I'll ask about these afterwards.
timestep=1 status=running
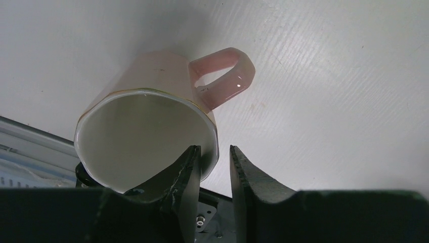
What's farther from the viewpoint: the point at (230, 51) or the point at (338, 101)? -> point at (338, 101)
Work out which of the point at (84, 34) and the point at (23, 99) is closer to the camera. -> point at (84, 34)
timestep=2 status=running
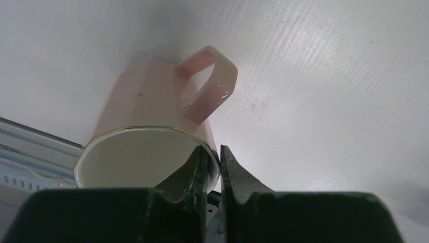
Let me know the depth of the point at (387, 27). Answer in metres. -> 0.180
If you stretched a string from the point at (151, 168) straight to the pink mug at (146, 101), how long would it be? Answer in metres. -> 0.060
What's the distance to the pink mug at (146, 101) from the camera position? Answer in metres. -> 0.129
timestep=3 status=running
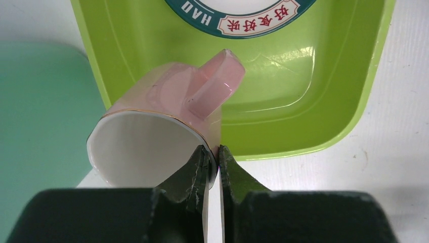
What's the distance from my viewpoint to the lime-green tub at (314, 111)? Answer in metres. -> 0.279
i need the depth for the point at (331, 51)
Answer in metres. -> 0.257
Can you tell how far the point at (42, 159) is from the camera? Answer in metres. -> 0.219
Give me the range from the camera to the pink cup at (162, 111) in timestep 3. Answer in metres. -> 0.120
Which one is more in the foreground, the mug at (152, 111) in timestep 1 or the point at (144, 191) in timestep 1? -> point at (144, 191) in timestep 1
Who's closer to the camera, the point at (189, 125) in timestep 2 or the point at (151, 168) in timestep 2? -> point at (189, 125) in timestep 2
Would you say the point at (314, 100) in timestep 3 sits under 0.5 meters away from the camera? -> Yes
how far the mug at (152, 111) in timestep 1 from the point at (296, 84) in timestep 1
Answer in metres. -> 0.147
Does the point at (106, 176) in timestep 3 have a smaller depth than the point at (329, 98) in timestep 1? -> Yes
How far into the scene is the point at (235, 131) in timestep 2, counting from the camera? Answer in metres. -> 0.249
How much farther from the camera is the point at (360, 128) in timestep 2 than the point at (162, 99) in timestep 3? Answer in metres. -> 0.104
